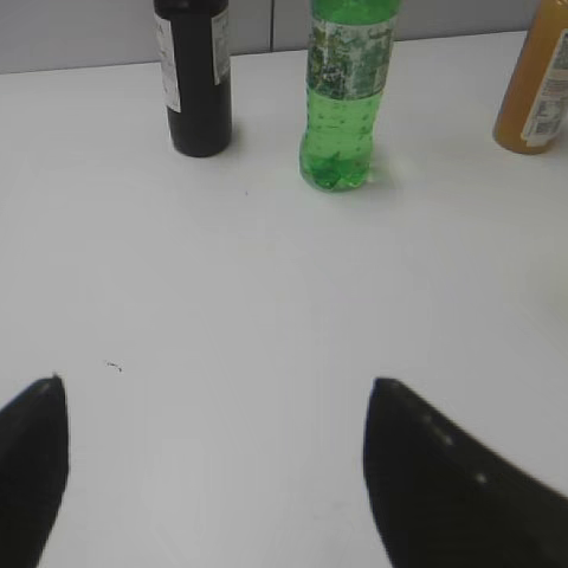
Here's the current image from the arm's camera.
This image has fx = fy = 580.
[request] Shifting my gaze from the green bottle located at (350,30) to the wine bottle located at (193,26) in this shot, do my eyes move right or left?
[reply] left
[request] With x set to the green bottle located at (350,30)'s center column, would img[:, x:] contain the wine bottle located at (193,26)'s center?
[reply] no
